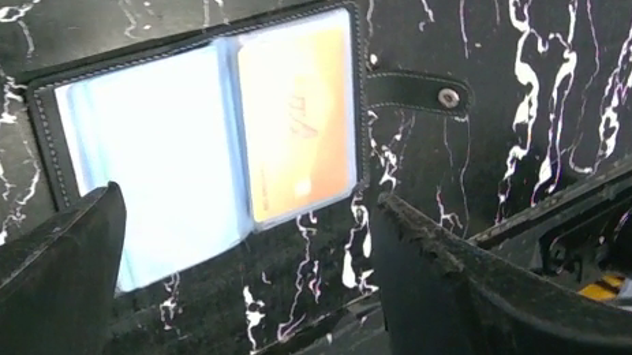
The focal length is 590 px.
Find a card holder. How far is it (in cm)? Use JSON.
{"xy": [208, 118], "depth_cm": 24.9}
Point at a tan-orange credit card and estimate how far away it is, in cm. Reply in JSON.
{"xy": [292, 66], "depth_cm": 26.4}
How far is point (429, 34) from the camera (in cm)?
31.8
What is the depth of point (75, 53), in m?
0.224
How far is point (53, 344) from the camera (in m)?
0.095
